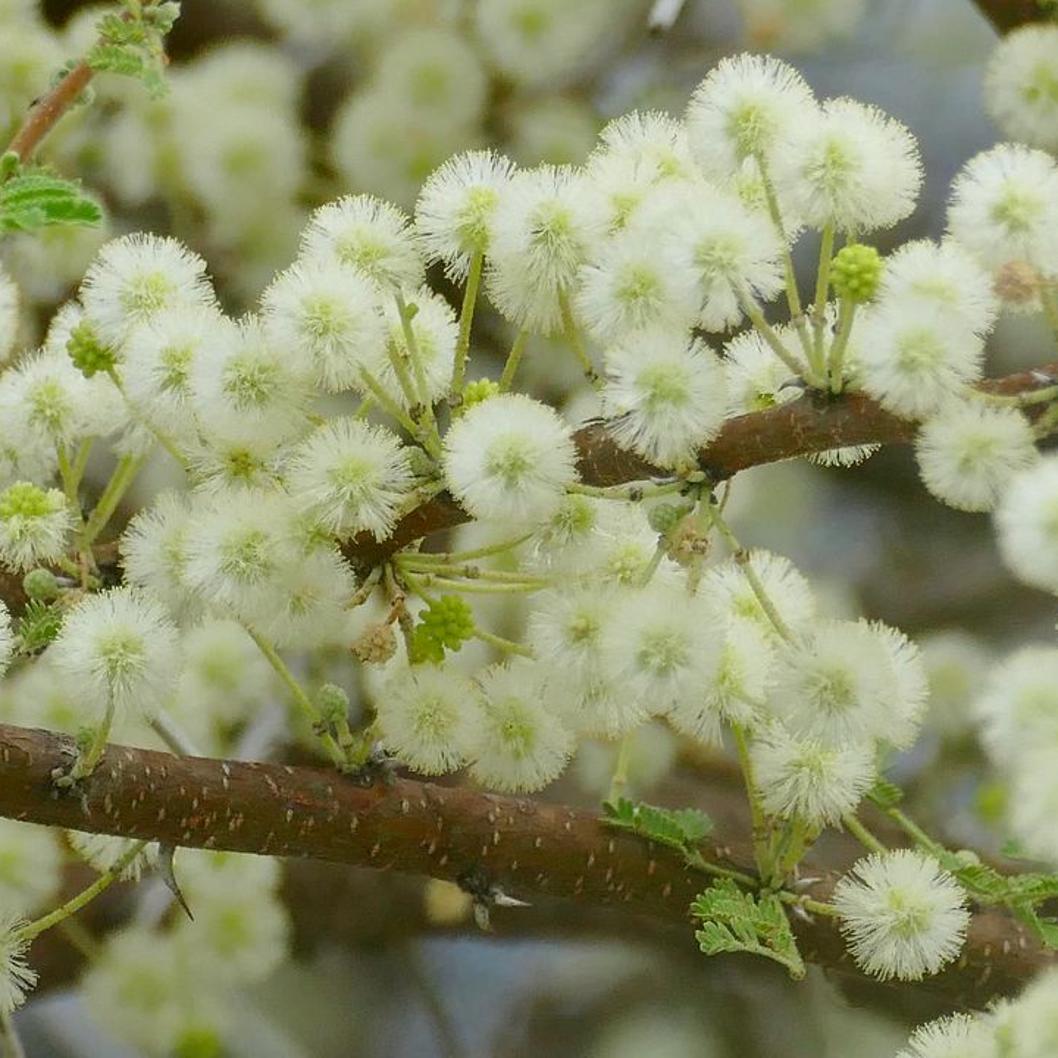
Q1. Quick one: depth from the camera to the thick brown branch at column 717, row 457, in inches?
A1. 9.7

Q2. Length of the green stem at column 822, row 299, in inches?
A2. 0.5

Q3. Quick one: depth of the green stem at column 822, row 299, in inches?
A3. 9.6

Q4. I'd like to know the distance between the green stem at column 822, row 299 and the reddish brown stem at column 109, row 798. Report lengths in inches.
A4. 3.2

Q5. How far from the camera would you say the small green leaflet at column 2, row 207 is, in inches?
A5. 9.8

